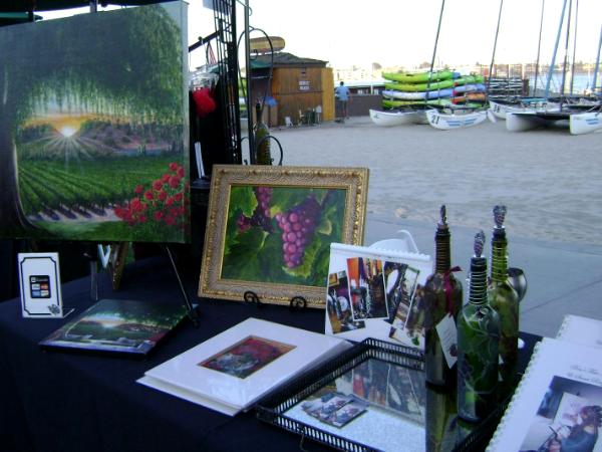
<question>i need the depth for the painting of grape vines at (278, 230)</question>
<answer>241 centimeters.</answer>
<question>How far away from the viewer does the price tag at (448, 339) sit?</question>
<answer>Its depth is about 181 centimeters.</answer>
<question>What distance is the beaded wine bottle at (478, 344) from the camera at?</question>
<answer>Around 169 centimeters.</answer>
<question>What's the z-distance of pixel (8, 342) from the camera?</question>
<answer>Estimated at 237 centimeters.</answer>
